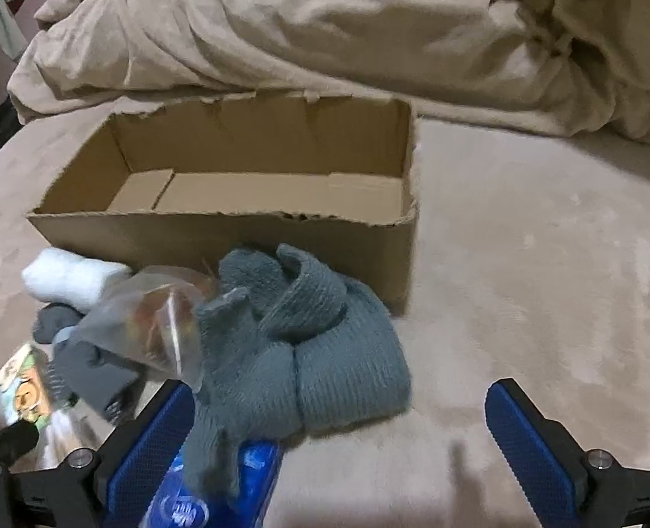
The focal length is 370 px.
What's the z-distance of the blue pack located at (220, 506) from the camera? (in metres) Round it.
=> 0.14 metres.
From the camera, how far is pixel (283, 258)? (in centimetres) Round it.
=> I'd say 17 centimetres.
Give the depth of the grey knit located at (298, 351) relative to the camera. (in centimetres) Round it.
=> The grey knit located at (298, 351) sits about 16 centimetres away.
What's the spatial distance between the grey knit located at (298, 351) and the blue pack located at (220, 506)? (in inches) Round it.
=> I get 3 inches.
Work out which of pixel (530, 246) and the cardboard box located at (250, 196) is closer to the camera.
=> It looks like pixel (530, 246) is nearer.
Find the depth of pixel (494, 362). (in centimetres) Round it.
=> It's 18 centimetres away.
